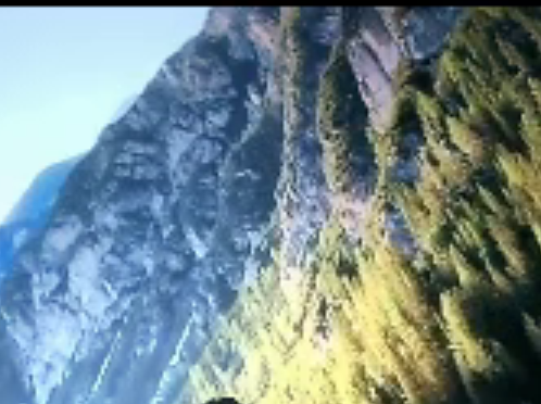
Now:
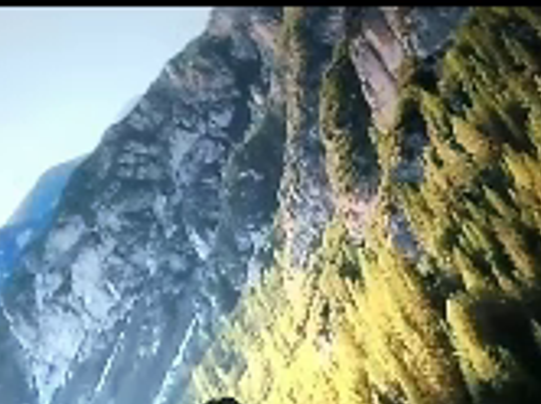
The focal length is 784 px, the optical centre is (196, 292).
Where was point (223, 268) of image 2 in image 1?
[220, 268]
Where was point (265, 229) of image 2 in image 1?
[262, 228]
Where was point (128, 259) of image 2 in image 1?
[125, 258]
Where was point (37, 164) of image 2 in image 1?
[34, 164]
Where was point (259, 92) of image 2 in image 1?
[255, 92]
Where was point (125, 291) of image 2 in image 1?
[122, 291]
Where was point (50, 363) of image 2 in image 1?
[47, 362]
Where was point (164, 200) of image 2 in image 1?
[161, 200]
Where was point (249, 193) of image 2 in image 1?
[246, 193]
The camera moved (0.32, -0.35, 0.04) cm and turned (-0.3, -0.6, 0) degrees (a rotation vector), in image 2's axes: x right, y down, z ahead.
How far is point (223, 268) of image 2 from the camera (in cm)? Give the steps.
In image 1: (220, 268)
Lens distortion: small
Without the rotation = (220, 268) rotated by (0.3, 0.6, 0) degrees = (228, 264)
Disparity in x = 228 - 223 = 5 px, too small to triangulate
Depth by eye ≈ 55.2 cm
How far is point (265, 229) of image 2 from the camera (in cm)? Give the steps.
In image 1: (262, 228)
Lens distortion: small
Without the rotation = (262, 228) rotated by (0.3, 0.6, 0) degrees = (270, 224)
Disparity in x = 270 - 265 = 5 px, too small to triangulate
Depth by eye ≈ 55.8 cm
